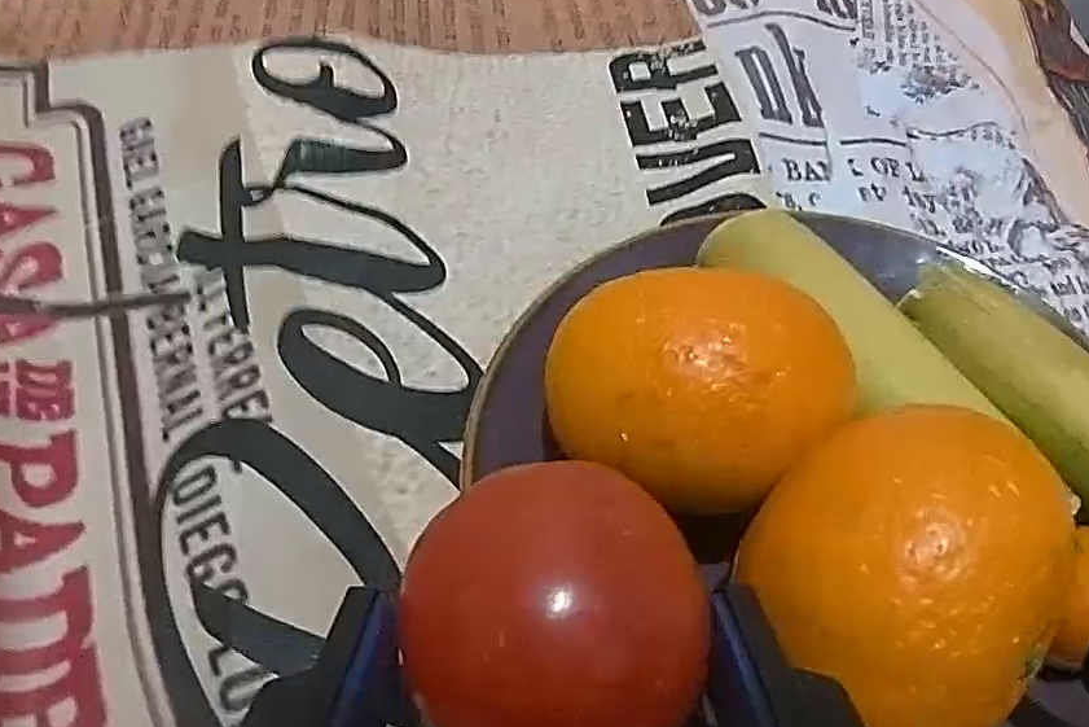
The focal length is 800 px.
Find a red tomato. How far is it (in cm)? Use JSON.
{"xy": [554, 620], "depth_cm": 9.6}
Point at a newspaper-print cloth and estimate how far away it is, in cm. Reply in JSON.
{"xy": [62, 399], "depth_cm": 19.6}
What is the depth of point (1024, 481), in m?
0.112
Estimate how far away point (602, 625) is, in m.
0.097
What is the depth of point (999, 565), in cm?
10.4
